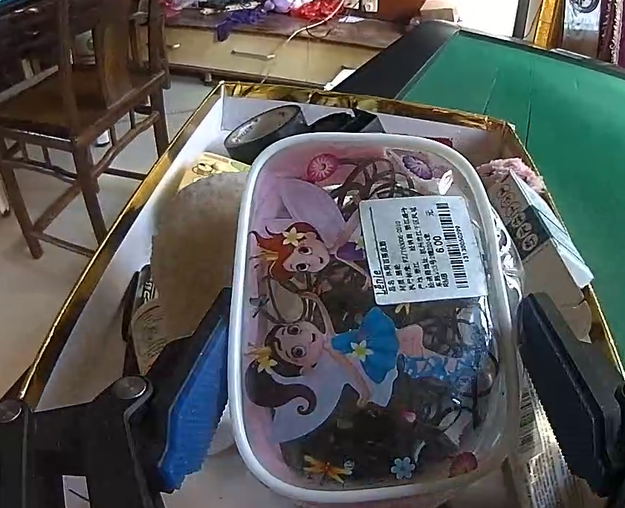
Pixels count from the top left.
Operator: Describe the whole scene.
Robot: A gripper with dark jaws holds a decorated plastic container with a price label over a gold-edged box containing various items. The box sits beside a green surface. A wooden chair and a low cabinet with things piled on top are in the background.
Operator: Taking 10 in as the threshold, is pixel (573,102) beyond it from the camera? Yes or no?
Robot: yes
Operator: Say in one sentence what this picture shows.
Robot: A gripper holds a plastic container decorated with cartoon girls above an open, gold-edged box of assorted items.
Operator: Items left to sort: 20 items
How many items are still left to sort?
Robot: There are 20 items left to sort.
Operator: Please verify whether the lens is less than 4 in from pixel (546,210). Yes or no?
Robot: no
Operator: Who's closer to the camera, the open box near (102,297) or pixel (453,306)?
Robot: pixel (453,306)
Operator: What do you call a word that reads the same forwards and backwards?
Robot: A palindrome
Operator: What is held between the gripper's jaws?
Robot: A clear-lidded plastic container with cartoon girls on it
